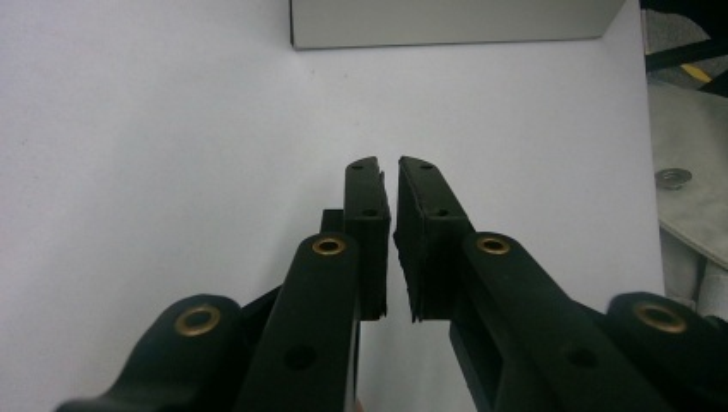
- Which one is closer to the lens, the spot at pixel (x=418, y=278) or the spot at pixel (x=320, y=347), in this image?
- The spot at pixel (x=320, y=347)
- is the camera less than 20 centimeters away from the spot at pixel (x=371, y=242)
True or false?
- True
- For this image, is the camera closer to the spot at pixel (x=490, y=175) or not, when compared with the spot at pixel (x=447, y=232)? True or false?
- False
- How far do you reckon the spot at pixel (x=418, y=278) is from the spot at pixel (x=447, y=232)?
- Roughly 1.3 centimeters
